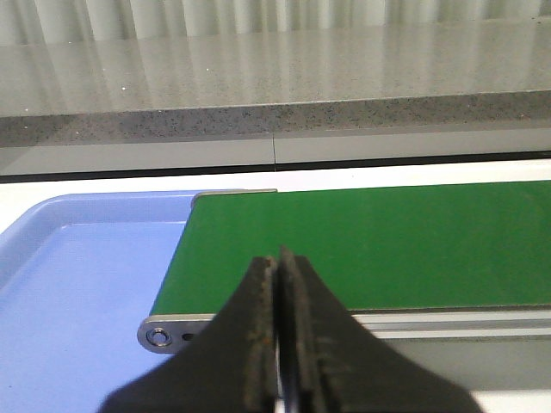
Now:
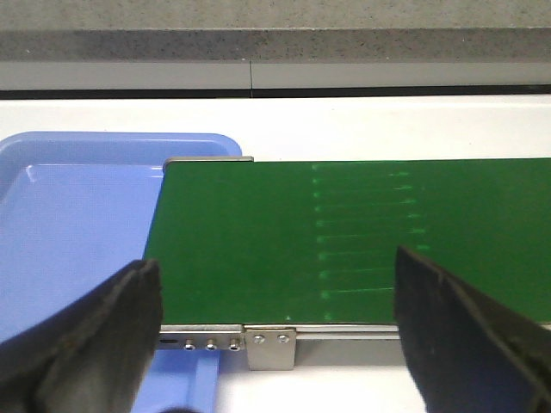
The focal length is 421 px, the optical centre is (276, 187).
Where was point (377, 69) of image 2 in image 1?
[391, 138]
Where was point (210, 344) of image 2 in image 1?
hidden
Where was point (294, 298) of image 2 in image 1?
hidden
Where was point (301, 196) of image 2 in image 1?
[326, 216]
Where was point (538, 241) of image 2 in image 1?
out of view
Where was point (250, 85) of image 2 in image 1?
[274, 160]
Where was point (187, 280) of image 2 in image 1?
[212, 283]
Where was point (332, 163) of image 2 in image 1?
[355, 191]
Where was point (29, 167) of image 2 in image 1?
[62, 227]
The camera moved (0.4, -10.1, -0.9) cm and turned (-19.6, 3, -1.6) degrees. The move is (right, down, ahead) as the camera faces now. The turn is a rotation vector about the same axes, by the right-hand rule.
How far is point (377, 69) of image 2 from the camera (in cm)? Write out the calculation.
In image 1: (391, 138)
Lens distortion: small
With the camera's turn undone = (391, 138) rotated by (19.6, -3, 1.6) degrees = (382, -15)
Disparity in y = -15 - 69 = -84 px
Pixels from centre = -15 - 187 = -202 px
Depth = (focal length * move down - pixels from centre * move ahead) / disparity = (421 * (-10.1) - (-202) * (-0.9)) / (-84) = (-4252.1 - 181.8) / (-84) = -4433.9 / (-84) = 52.8 cm
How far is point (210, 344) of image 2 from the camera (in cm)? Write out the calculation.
In image 1: hidden, so can't triangulate
Estimated depth ≈ 27.4 cm
